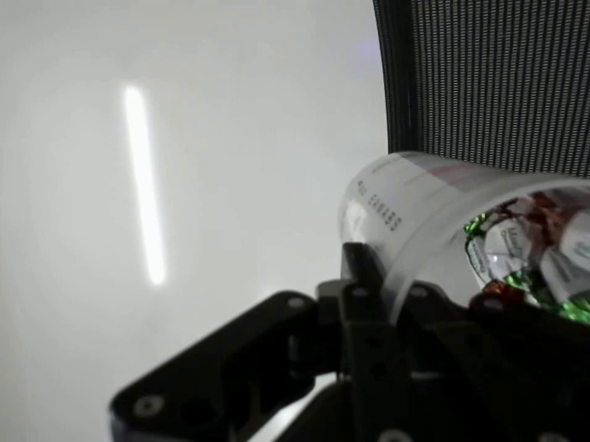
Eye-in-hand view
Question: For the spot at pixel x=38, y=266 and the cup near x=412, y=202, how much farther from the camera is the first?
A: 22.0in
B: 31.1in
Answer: B

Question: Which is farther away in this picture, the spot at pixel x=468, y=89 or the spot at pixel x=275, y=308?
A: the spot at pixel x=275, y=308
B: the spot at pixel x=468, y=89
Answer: B

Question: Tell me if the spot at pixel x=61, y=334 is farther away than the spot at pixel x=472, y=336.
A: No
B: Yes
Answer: B

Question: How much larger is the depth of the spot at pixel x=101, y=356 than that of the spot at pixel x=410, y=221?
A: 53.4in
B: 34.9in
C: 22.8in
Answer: B

